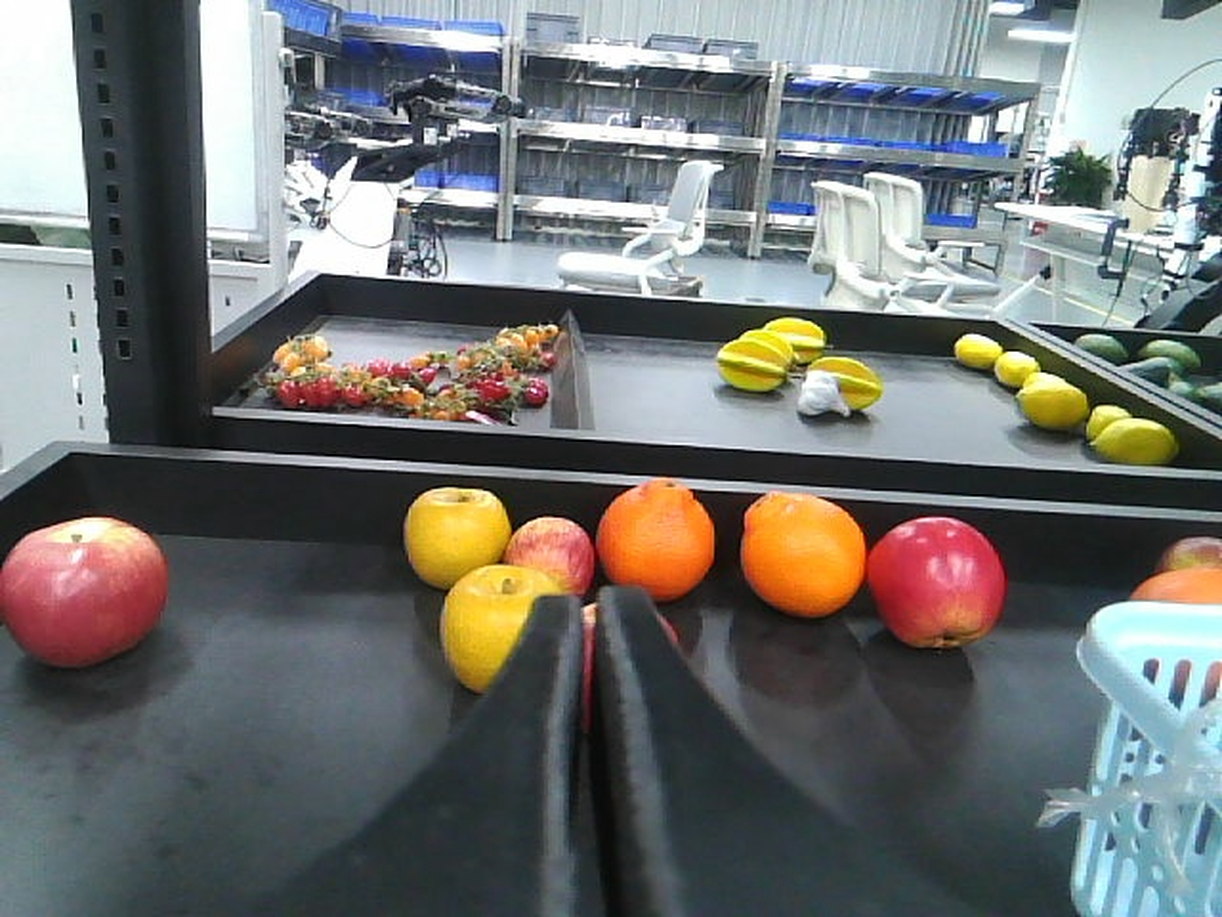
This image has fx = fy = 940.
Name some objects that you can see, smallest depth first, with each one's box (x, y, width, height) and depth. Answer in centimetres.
1. white plastic basket: [1071, 602, 151, 315]; 38.7 cm
2. red apple: [0, 518, 168, 151]; 56.0 cm
3. yellow apple: [439, 564, 124, 129]; 57.9 cm
4. red apple: [867, 518, 139, 130]; 65.9 cm
5. red apple: [502, 516, 94, 80]; 68.1 cm
6. orange fruit: [741, 491, 126, 126]; 68.9 cm
7. yellow apple: [403, 487, 109, 101]; 69.4 cm
8. orange fruit: [596, 478, 118, 124]; 69.9 cm
9. yellow lemon: [1090, 418, 88, 48]; 107.6 cm
10. yellow lemon: [1086, 405, 44, 36]; 115.9 cm
11. yellow lemon: [1016, 382, 74, 48]; 120.8 cm
12. yellow lemon: [993, 352, 48, 38]; 138.7 cm
13. yellow lemon: [953, 332, 49, 39]; 147.4 cm
14. green avocado: [1073, 332, 57, 33]; 150.8 cm
15. green avocado: [1136, 338, 65, 35]; 152.2 cm

